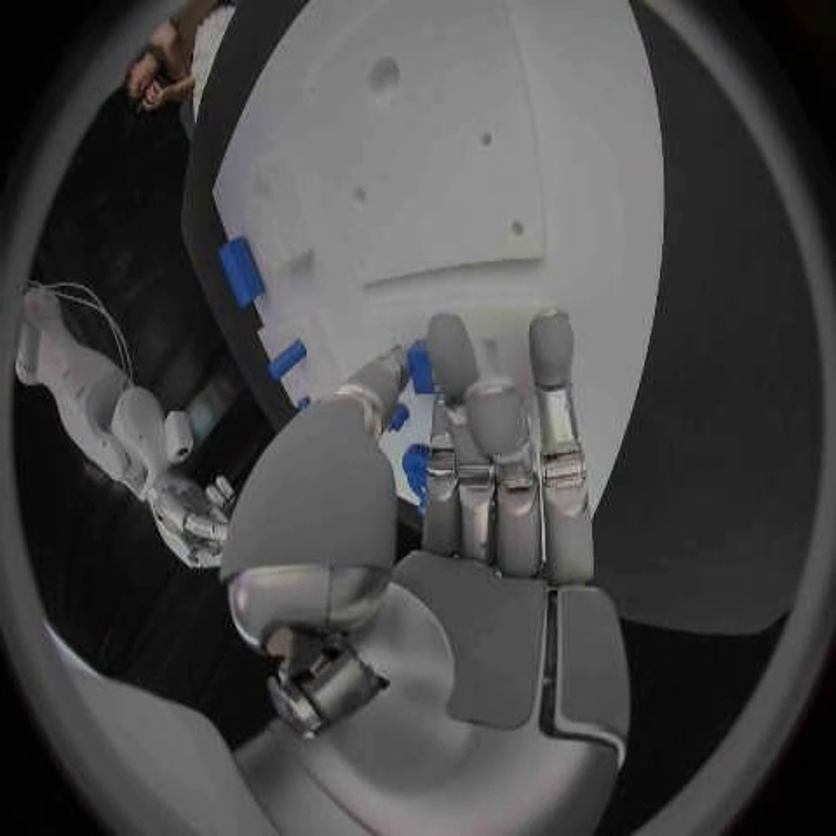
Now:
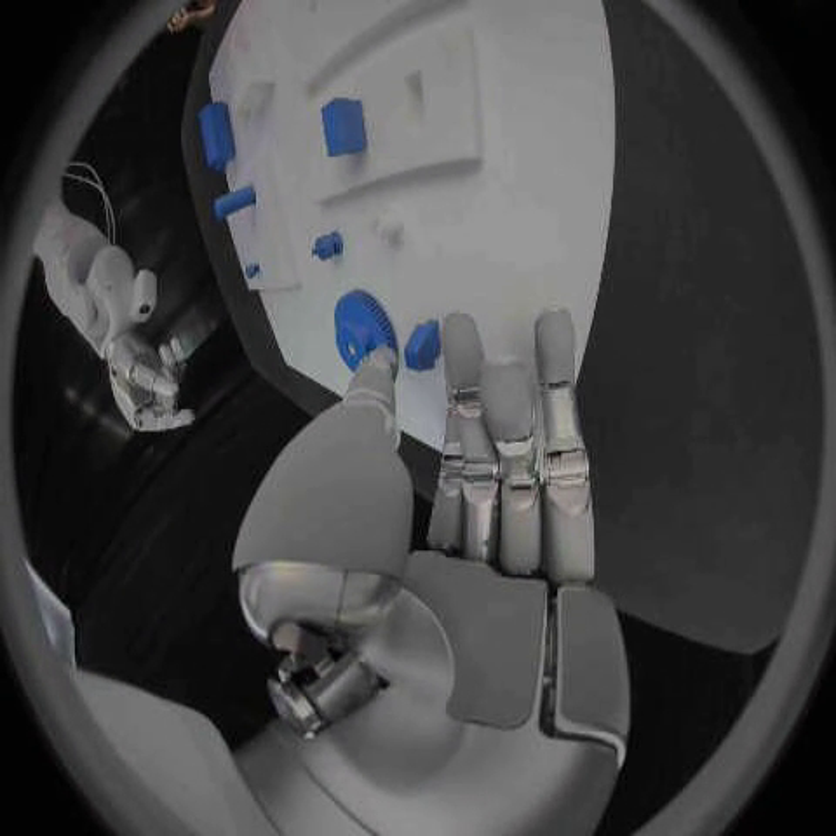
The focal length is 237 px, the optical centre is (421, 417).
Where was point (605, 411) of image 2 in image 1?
[613, 523]
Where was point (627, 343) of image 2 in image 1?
[628, 493]
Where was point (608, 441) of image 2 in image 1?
[616, 536]
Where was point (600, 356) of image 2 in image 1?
[610, 499]
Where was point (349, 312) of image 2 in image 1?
[420, 466]
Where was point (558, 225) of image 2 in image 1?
[588, 443]
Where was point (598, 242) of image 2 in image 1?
[614, 452]
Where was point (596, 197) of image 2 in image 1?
[616, 430]
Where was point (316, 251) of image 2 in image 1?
[389, 426]
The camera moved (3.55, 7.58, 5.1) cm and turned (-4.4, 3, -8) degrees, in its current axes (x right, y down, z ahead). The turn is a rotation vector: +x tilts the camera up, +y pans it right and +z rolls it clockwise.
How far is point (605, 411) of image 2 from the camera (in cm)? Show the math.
Match in image 1: (613, 523)
Lens distortion: too large to triangulate
Depth ≈ 10.1 cm
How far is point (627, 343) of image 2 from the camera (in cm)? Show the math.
Match in image 1: (628, 493)
Lens distortion: too large to triangulate
Depth ≈ 7.8 cm
